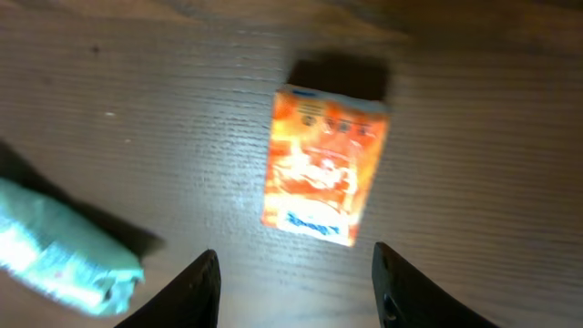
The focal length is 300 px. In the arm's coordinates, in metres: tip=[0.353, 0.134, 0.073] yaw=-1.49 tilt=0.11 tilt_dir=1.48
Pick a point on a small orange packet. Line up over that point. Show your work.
Small orange packet: pixel (329, 126)
Where the gripper would land: (301, 193)
Offset right in the picture ≈ 0.011 m
Offset up in the picture ≈ 0.034 m
Picture right, in the arm's axes = (cos(yaw), sin(yaw)) = (cos(-1.49), sin(-1.49)) = (0.081, -0.997)
Picture up, in the arm's axes = (-sin(yaw), cos(yaw)) = (0.997, 0.081)
Move = offset right × picture right + offset up × picture up = 0.011 × (0.081, -0.997) + 0.034 × (0.997, 0.081) = (0.035, -0.008) m
New position = tip + move = (0.353, 0.134) + (0.035, -0.008) = (0.388, 0.126) m
Distance to move = √(0.035² + (-0.008)²) = 0.036 m
Lined up before moving (within 0.02 m)? 0.036 ≥ 0.02, so no
